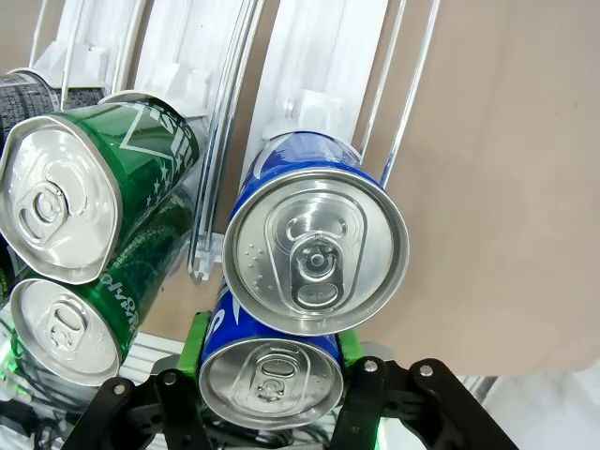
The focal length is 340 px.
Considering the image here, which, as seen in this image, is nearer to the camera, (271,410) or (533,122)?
(271,410)

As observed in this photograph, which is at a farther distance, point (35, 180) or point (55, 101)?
point (55, 101)

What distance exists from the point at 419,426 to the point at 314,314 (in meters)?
0.050

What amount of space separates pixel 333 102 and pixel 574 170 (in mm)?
230

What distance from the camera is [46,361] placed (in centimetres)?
10.5

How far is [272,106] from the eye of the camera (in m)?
0.200

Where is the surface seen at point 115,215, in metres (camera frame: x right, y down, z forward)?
(-0.049, -0.005, 0.082)

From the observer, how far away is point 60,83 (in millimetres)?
148

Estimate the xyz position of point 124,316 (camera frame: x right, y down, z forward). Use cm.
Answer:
(-6.3, 3.0, 10.8)

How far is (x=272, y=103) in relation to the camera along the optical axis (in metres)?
0.200

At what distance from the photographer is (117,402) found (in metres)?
0.081

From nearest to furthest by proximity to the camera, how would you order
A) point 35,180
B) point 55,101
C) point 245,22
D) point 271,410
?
point 35,180 → point 271,410 → point 55,101 → point 245,22

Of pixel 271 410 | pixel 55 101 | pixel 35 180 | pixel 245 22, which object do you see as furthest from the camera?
pixel 245 22

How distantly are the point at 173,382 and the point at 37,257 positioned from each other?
2.33 inches

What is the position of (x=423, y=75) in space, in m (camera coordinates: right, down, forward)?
(0.082, -0.105, 0.202)

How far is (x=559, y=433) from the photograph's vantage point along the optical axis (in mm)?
1009

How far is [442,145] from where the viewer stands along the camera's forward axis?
0.222m

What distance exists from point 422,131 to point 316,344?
0.574 ft

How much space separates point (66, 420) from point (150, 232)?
1.860ft

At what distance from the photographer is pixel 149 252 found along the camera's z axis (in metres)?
0.150

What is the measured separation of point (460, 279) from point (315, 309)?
0.726 feet

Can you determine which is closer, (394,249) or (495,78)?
(394,249)

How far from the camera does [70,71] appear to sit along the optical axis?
0.156 meters
